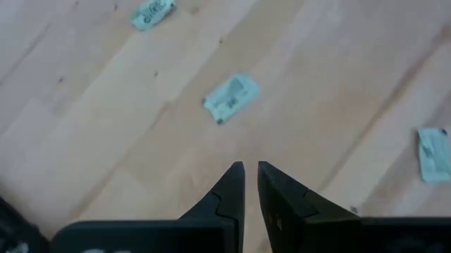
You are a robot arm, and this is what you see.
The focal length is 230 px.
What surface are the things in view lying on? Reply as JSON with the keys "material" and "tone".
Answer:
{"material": "wood", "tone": "light"}
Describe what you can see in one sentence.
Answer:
Three small, pale blue-green packets lie spread out on a light wooden surface, with the black fingers of my gripper at the bottom of the view.
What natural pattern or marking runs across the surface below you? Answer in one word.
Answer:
Grain
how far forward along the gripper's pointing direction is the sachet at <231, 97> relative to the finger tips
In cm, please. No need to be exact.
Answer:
About 15 centimetres.
